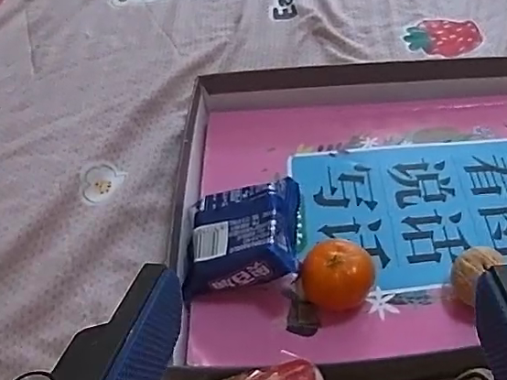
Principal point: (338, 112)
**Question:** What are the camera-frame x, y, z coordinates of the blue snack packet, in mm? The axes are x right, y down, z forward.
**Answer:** [-50, 62, 297]

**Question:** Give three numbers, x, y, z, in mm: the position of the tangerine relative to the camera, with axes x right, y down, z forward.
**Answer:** [-1, 79, 288]

